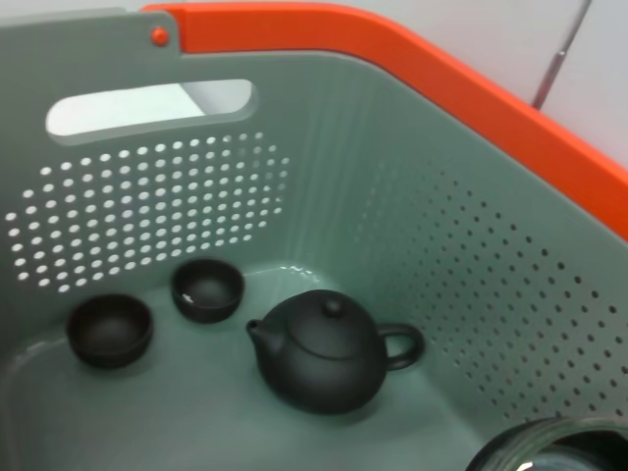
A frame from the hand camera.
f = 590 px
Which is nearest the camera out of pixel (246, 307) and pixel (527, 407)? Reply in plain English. It looks like pixel (527, 407) is nearer.
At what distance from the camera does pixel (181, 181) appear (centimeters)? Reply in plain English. Maybe 35.1 centimeters.
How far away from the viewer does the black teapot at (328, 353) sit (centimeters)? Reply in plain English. 34.3 centimeters.
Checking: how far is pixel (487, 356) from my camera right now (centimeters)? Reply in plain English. It's roughly 35.1 centimeters from the lens.
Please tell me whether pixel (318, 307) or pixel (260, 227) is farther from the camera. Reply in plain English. Pixel (260, 227) is the more distant one.
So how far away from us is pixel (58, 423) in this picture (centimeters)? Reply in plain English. Somewhere near 33.1 centimeters.
